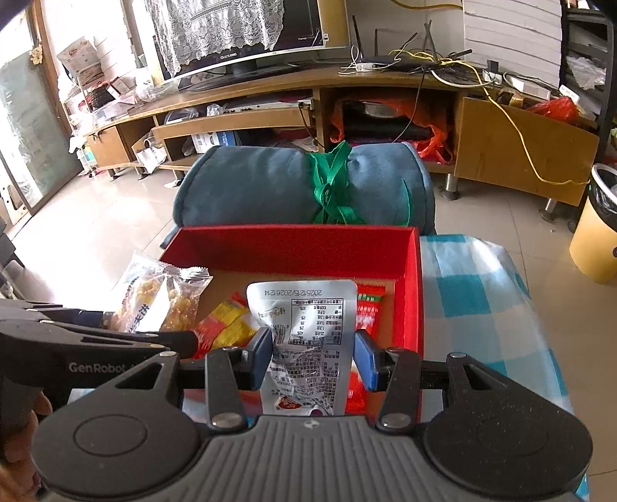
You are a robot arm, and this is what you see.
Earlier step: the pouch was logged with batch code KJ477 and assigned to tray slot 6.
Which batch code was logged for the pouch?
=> The pouch was logged with batch code KJ477.
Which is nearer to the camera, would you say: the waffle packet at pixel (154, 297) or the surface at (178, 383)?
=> The surface at (178, 383)
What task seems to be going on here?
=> Moving packets with a gripper
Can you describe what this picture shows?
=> A black gripper holds a printed silvery pouch by a red-sided box of packets, with a tied blue-grey roll and a TV on a wooden stand behind.
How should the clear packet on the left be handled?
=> Gently, to avoid crushing its contents
